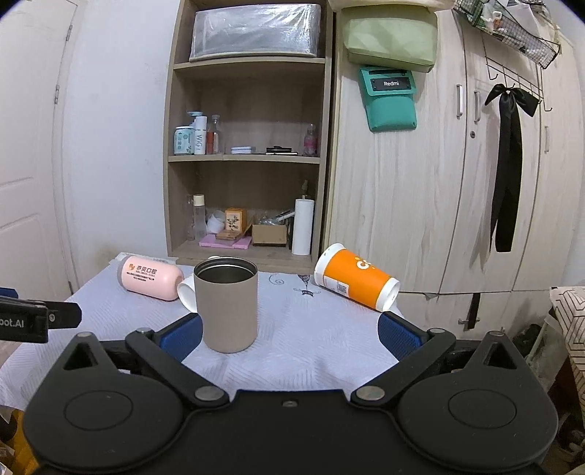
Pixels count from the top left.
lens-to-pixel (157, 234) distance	1216 mm
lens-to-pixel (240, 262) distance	341 mm
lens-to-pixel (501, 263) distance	748 mm
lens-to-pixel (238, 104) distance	928 mm
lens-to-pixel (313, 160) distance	735 mm
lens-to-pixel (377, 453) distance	39 mm
